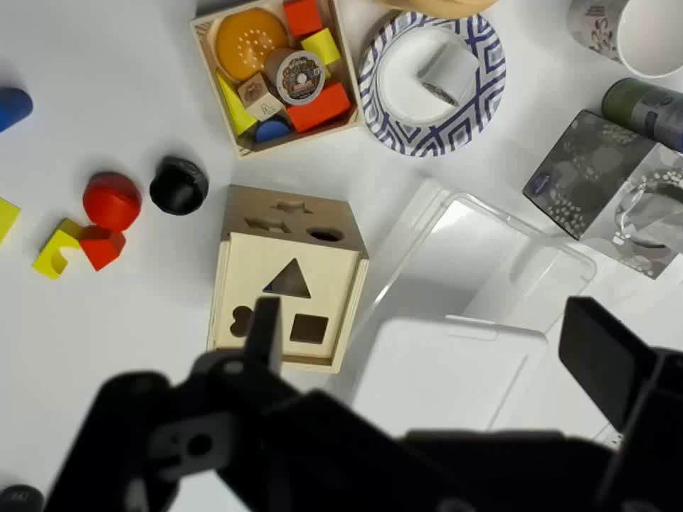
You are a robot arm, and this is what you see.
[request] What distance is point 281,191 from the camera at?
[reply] Its depth is about 60.2cm.
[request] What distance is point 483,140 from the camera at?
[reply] Its depth is about 60.9cm.
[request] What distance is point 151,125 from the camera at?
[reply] Its depth is about 55.0cm.
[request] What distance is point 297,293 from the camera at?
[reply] Its depth is about 51.7cm.
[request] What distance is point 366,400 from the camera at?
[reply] Its depth is about 59.4cm.
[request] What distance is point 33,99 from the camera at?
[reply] Its depth is about 52.2cm.
